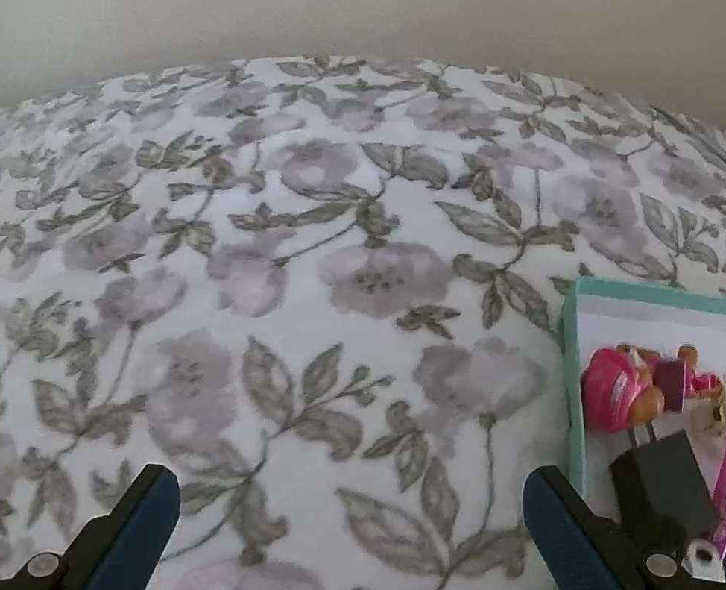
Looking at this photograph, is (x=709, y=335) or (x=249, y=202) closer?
(x=709, y=335)

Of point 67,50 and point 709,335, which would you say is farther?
point 67,50

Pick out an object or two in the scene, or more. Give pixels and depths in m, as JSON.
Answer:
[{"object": "tray", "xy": [570, 400], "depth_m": 0.197}, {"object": "floral bedspread", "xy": [276, 295], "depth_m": 0.261}]

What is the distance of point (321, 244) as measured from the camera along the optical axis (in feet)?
0.923

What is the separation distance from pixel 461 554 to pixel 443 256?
6.50 inches

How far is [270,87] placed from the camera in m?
0.405

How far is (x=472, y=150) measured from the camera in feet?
1.072

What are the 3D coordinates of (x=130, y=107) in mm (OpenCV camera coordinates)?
(-248, -211, 424)

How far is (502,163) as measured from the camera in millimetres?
298

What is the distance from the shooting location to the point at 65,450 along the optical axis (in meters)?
0.210

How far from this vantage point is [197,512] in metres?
0.191

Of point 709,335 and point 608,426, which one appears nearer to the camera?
point 608,426

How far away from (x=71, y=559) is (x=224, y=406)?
162 millimetres

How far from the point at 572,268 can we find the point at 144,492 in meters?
0.255

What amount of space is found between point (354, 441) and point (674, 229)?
26.4 centimetres

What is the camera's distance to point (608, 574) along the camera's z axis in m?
0.062

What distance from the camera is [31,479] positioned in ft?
0.653

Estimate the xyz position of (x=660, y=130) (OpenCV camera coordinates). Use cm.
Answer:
(28.1, -16.3, 34.9)
